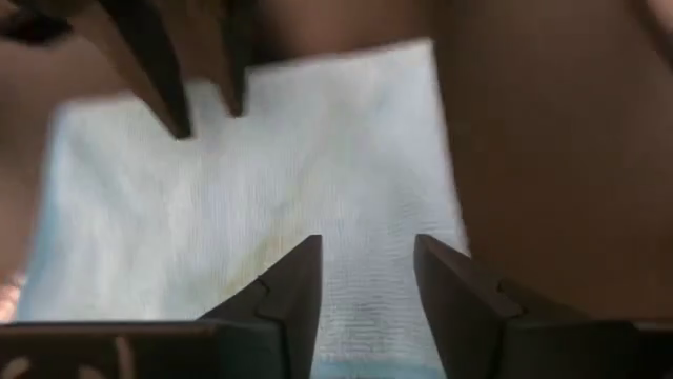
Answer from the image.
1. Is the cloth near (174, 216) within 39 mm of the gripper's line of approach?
no
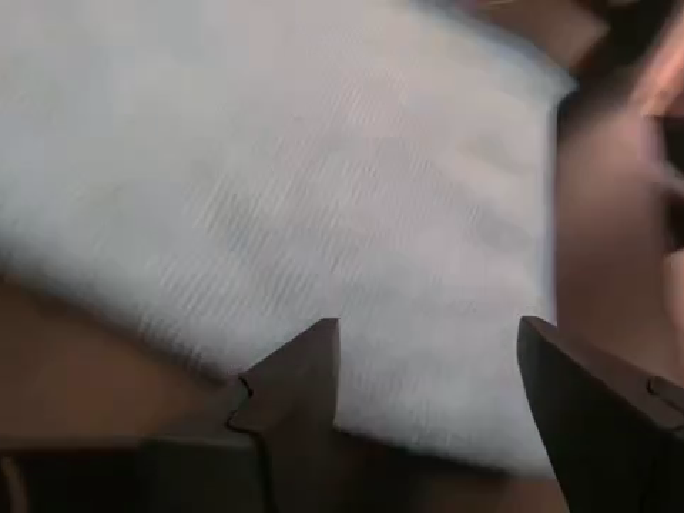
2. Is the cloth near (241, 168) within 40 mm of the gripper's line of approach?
no
